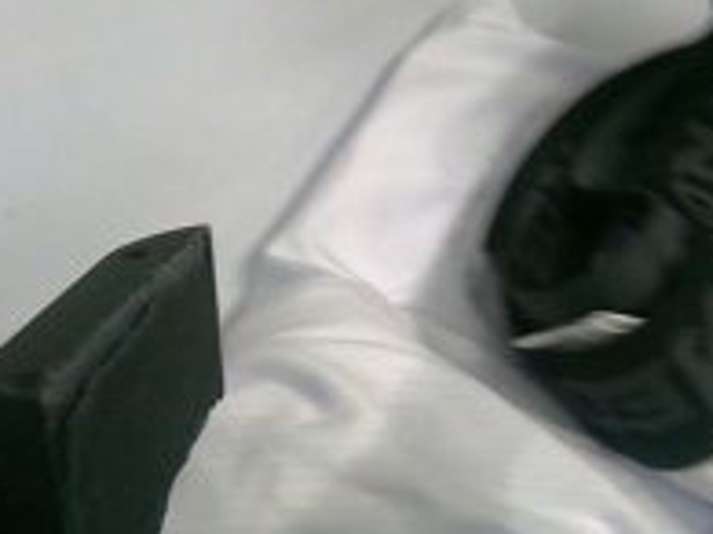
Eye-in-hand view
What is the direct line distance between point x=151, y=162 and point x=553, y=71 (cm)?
16.3 centimeters

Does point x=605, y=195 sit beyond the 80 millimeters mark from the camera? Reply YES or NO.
YES

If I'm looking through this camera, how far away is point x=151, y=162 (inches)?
8.0 inches

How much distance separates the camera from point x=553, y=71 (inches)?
11.6 inches

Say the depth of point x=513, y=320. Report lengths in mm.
200 millimeters

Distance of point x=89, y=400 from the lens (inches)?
2.8 inches

